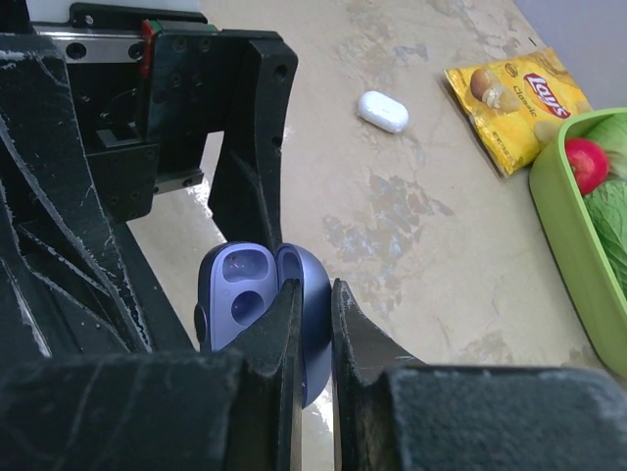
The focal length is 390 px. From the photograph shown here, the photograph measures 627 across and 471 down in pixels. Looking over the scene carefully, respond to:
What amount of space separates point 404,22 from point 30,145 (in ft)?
1.876

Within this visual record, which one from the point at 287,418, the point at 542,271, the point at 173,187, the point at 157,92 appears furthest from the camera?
the point at 542,271

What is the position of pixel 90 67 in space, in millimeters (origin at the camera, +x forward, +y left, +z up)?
(136, 83, 62)

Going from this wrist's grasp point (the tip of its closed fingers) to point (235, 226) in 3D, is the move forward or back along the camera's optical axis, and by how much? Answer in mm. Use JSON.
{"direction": "forward", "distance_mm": 53}

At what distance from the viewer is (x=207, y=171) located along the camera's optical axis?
409 millimetres

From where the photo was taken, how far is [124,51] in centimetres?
13.6

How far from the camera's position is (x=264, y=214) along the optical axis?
18.3 centimetres

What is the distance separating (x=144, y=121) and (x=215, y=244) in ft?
0.783

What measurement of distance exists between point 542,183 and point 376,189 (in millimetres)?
223

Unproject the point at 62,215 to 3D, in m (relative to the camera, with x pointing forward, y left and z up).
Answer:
(0.126, 0.085, 0.009)

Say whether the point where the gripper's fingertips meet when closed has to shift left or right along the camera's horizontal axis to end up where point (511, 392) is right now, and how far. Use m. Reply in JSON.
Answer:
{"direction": "right", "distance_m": 0.017}

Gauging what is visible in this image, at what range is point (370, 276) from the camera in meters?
0.425

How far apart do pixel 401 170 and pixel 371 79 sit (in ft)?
0.437

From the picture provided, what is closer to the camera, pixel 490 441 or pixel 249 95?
pixel 490 441

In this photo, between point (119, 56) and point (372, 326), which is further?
point (119, 56)

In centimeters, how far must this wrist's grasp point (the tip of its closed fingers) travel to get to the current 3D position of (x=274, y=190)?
6.0

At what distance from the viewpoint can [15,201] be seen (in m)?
0.137

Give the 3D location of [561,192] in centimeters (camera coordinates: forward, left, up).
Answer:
(46.0, -29.0, 5.9)

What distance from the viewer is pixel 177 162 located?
201mm

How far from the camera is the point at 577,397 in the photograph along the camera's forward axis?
3.2 centimetres

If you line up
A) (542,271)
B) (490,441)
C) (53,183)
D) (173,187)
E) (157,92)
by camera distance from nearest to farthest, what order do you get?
(490,441) < (53,183) < (157,92) < (173,187) < (542,271)

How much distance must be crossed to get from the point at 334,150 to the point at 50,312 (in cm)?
32.9

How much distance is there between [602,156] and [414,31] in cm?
30.4

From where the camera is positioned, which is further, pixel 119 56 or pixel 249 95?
pixel 249 95

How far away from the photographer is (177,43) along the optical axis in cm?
14.1

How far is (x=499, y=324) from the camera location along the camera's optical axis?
45.3 centimetres

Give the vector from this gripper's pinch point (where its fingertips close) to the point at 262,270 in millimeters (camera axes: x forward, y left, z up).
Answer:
(1, 22, 7)
